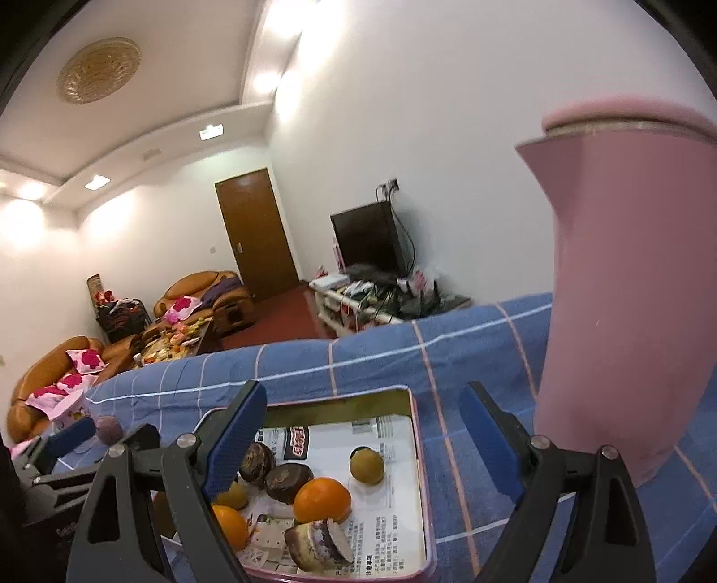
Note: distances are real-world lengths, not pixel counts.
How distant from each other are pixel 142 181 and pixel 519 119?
4.88 meters

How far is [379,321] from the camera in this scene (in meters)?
1.39

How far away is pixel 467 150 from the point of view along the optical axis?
0.96 metres

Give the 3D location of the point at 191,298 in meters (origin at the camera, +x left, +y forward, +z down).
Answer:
(2.239, 3.130, -0.133)

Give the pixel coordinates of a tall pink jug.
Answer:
[628,287]

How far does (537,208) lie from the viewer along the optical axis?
2.622 ft

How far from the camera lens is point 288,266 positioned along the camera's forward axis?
4.47 metres

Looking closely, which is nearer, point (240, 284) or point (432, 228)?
point (432, 228)

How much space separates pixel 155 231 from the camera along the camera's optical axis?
328.9 centimetres

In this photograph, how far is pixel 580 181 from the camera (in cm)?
7.9

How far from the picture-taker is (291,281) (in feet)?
14.91

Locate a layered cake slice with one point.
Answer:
(321, 545)

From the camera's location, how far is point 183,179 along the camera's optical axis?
334.9 cm

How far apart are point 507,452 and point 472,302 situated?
1.34 metres

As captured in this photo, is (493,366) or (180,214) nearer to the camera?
(493,366)

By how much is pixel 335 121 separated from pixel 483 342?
84.84 inches

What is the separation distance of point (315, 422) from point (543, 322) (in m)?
0.24

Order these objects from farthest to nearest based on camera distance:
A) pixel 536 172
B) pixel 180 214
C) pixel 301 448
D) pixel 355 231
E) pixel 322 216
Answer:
pixel 180 214, pixel 322 216, pixel 355 231, pixel 301 448, pixel 536 172

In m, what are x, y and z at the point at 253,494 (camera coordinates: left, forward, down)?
(0.091, 0.181, 0.157)
